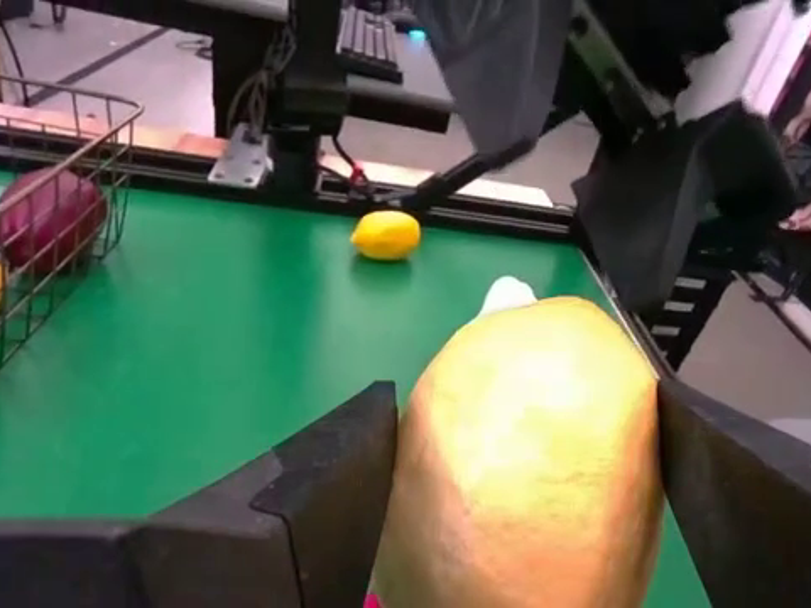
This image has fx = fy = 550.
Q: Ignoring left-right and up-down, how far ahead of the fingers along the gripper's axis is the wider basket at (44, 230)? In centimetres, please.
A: 29 cm
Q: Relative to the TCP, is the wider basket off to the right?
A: no
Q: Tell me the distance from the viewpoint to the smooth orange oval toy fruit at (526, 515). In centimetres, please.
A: 9 cm
